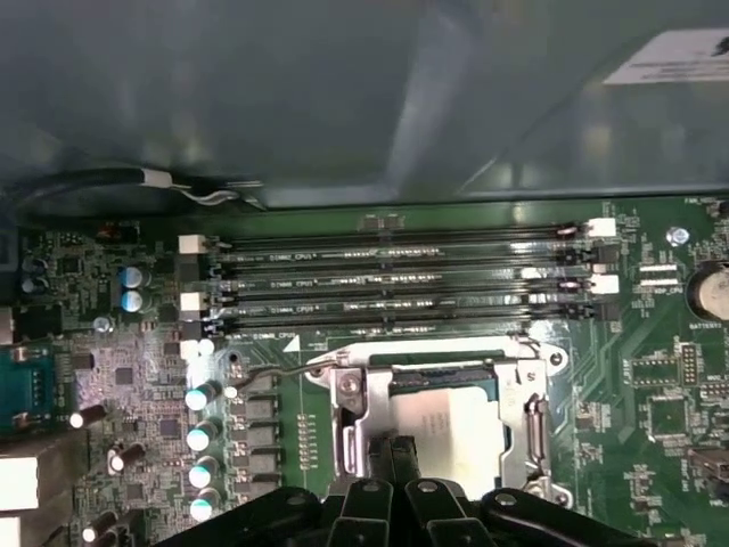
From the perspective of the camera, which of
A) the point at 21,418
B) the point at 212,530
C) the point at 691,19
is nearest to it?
the point at 691,19

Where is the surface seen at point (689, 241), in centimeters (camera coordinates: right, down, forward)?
(13.3, -1.6, 18.1)

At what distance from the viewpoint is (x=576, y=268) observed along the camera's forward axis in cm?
17.2

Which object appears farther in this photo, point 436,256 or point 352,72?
point 436,256

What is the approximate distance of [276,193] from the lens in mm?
170

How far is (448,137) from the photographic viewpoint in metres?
0.108

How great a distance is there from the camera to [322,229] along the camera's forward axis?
177 millimetres

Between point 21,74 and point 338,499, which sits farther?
point 338,499

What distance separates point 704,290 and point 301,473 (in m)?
0.174

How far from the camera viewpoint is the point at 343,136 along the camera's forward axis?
0.110 meters

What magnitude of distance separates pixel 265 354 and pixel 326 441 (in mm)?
41

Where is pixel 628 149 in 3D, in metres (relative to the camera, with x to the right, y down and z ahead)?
(0.072, -0.035, 0.121)

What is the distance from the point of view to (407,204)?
17.7cm

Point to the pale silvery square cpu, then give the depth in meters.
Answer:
(458, 426), 0.172 meters

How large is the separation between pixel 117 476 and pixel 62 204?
106 mm

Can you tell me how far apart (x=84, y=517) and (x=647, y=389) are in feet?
0.752

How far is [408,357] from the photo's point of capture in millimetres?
177

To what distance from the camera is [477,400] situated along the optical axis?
6.71 inches
